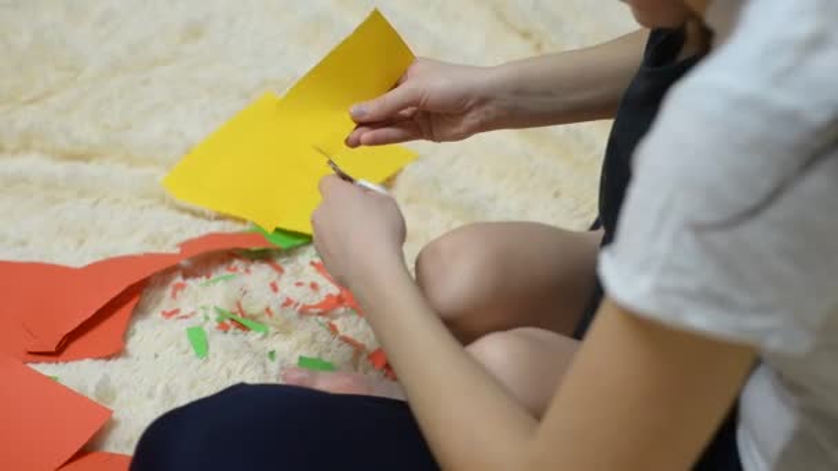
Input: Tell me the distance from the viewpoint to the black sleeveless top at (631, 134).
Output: about 111.6cm
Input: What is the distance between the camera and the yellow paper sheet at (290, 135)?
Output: about 128.8cm
